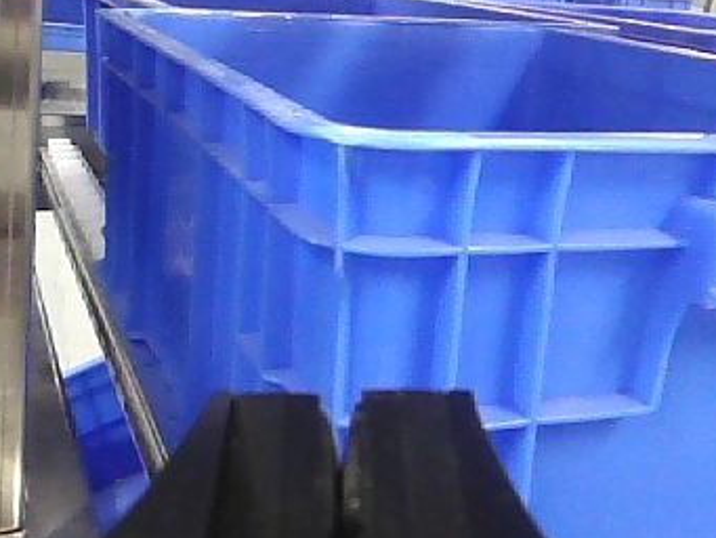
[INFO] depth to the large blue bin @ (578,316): 30.3 centimeters
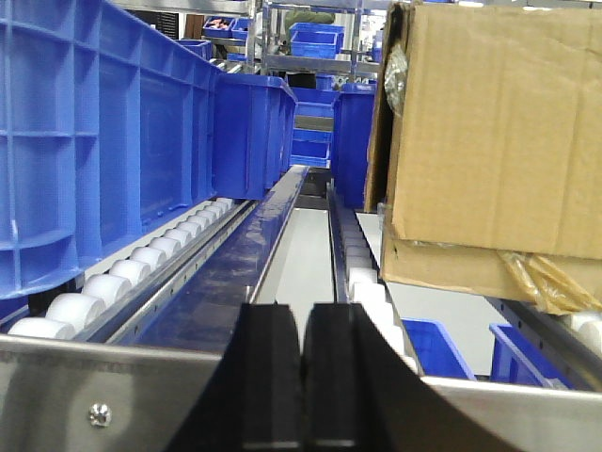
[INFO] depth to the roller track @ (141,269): 35.8 centimeters
